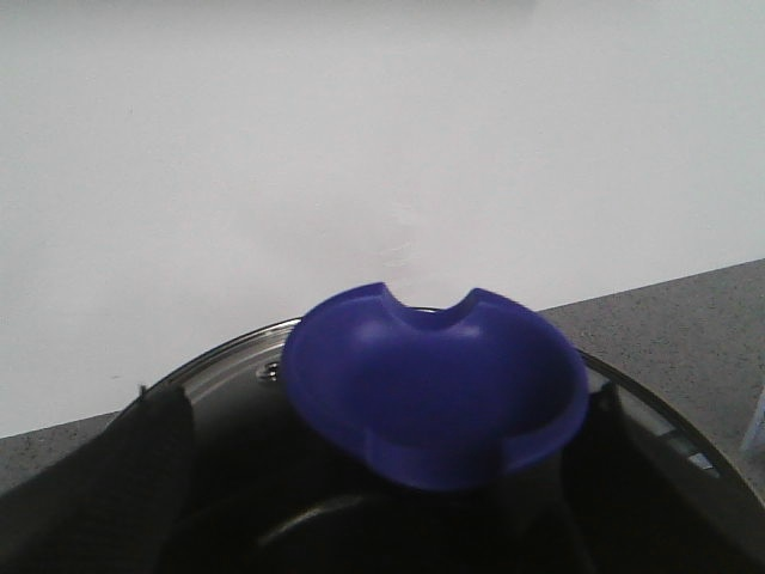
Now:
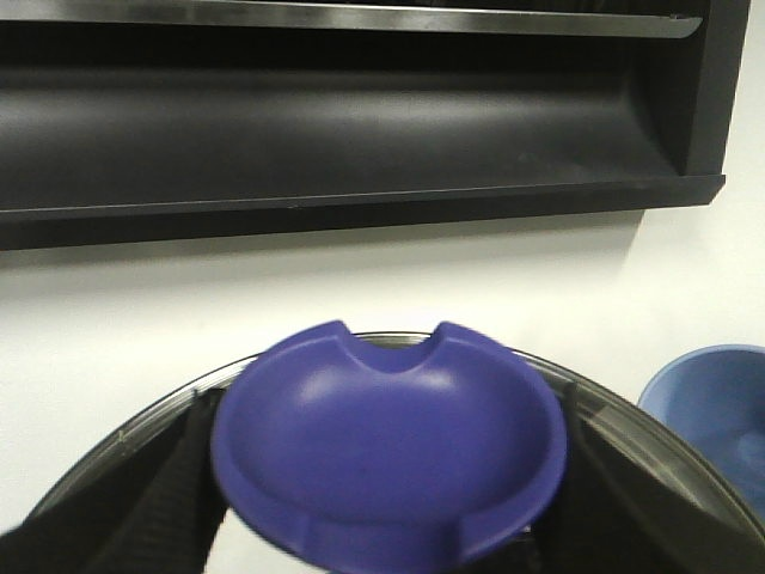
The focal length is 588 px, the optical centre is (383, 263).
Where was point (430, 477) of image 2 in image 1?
moved
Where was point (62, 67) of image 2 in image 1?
out of view
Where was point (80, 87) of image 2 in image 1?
out of view
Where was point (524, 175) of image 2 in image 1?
out of view
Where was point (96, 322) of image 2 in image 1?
out of view
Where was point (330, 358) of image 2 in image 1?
moved
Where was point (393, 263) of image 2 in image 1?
out of view
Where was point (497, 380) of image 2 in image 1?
on the gripper
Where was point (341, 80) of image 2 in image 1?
out of view
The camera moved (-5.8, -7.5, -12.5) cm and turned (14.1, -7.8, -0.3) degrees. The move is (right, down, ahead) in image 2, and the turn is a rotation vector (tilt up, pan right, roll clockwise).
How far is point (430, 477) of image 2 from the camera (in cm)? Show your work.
In image 1: it moved, so can't triangulate
Depth ≈ 9.0 cm
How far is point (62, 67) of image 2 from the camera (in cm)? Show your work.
In image 1: out of view, so can't triangulate
Depth ≈ 34.5 cm
